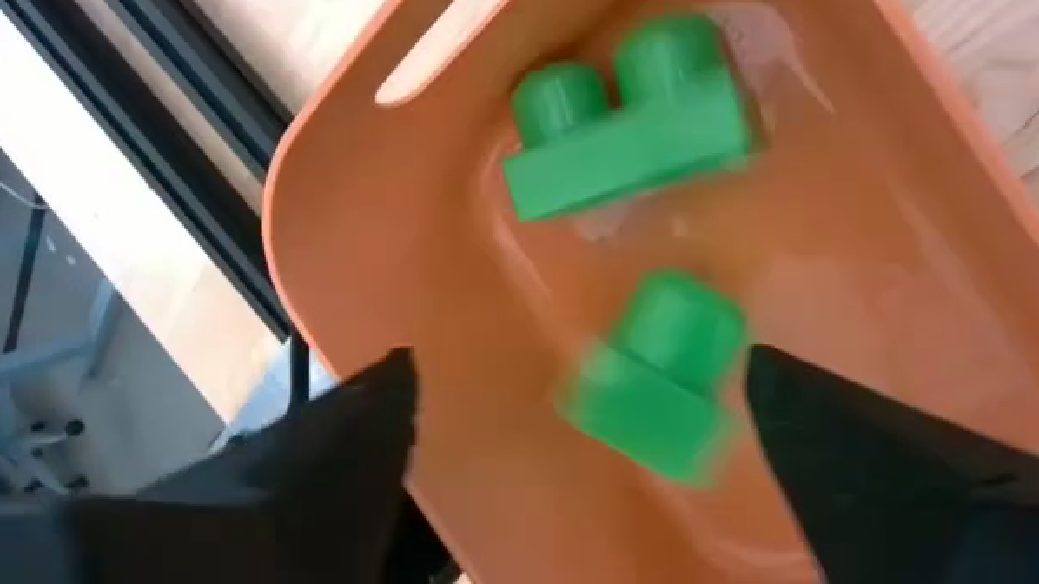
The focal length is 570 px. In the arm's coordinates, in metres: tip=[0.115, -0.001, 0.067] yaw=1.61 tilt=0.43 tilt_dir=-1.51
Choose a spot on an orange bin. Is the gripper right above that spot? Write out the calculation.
Orange bin: at (909, 219)
Spot straight below the gripper: (651, 280)
Error right in the picture ≈ 0.062 m
Error up in the picture ≈ 0.019 m
Picture right, in the arm's axes = (cos(yaw), sin(yaw)) = (cos(1.61), sin(1.61)) = (-0.039, 0.999)
Picture up, in the arm's axes = (-sin(yaw), cos(yaw)) = (-0.999, -0.039)
Move = error right × picture right + error up × picture up = 0.062 × (-0.039, 0.999) + 0.019 × (-0.999, -0.039) = (-0.021, 0.061) m
Target = tip + move = (0.115, -0.001) + (-0.021, 0.061) = (0.094, 0.060) m
Distance to move = √((-0.021)² + 0.061²) = 0.065 m
Lined up (within 0.02 m)? 0.065 ≥ 0.02, so no
